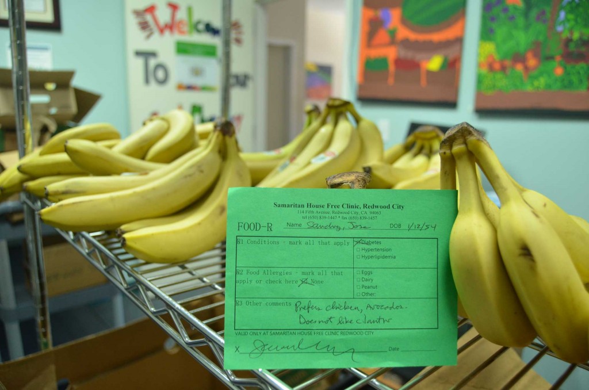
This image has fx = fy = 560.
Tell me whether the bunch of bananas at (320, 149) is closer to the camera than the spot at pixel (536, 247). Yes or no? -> No
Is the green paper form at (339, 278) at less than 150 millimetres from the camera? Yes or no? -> No
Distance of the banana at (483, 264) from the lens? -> 35 centimetres
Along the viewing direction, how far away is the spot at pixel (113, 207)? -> 54 centimetres
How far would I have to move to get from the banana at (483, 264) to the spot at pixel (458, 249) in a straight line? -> 2 centimetres
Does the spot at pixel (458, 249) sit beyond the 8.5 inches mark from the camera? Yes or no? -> Yes
